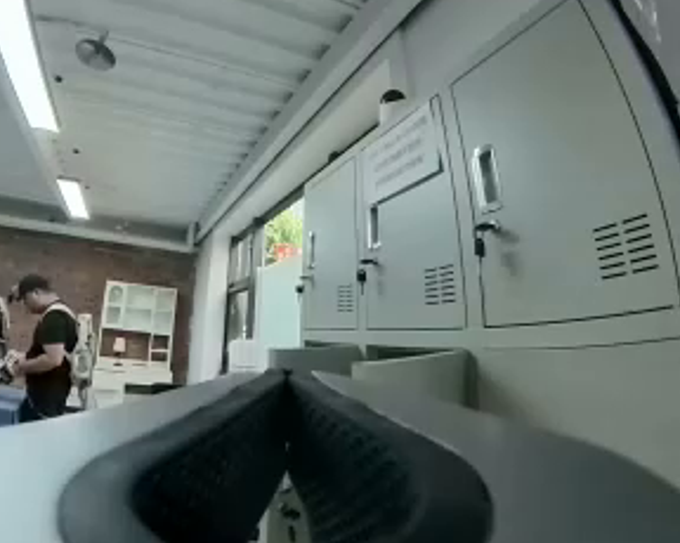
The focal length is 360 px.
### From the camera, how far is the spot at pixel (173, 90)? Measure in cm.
203.4 centimeters

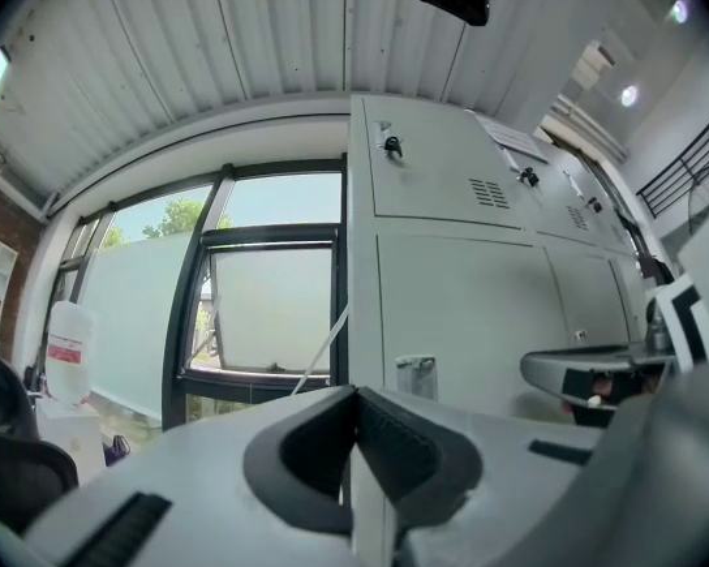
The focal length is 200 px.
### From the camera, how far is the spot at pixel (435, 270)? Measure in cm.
22.3 centimeters

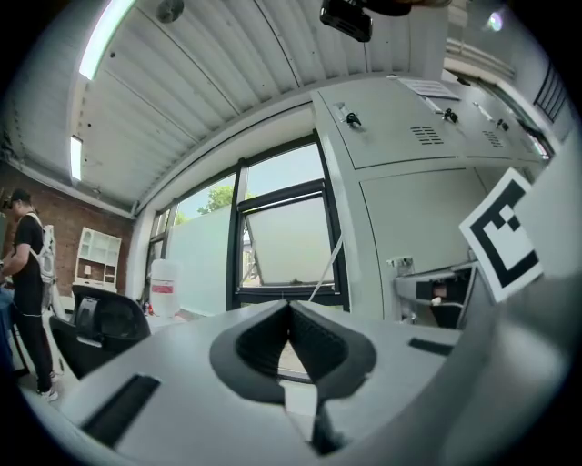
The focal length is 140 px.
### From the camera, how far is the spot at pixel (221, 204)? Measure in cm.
157.6 centimeters

